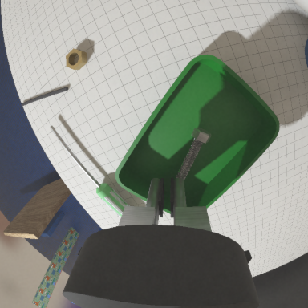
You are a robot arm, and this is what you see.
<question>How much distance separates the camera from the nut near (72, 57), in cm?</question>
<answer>approx. 10.4 cm</answer>
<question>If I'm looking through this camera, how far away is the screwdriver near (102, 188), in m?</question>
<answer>approx. 0.145 m</answer>
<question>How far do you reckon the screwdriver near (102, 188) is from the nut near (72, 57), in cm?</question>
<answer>approx. 12.2 cm</answer>
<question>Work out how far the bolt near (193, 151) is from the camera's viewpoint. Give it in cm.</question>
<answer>approx. 11.7 cm</answer>
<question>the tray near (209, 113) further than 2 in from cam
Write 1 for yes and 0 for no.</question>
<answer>1</answer>
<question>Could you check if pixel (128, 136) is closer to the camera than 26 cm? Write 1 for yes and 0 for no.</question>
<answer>1</answer>
